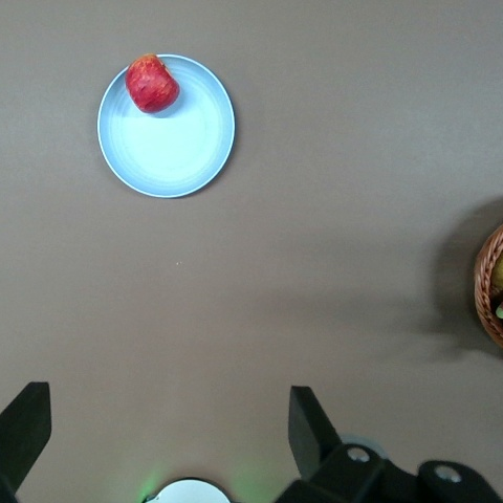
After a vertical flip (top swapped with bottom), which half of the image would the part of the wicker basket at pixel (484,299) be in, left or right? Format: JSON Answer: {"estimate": "right"}
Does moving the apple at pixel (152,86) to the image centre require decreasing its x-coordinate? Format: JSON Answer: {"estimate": "no"}
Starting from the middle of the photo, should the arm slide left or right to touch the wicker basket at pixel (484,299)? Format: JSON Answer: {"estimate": "right"}
